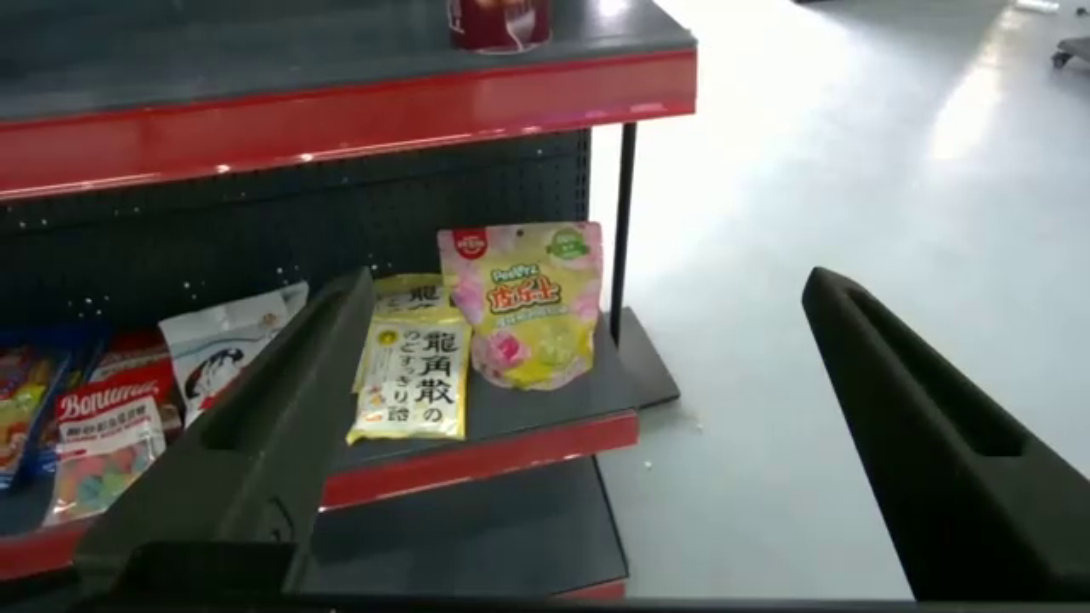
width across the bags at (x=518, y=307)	161 millimeters
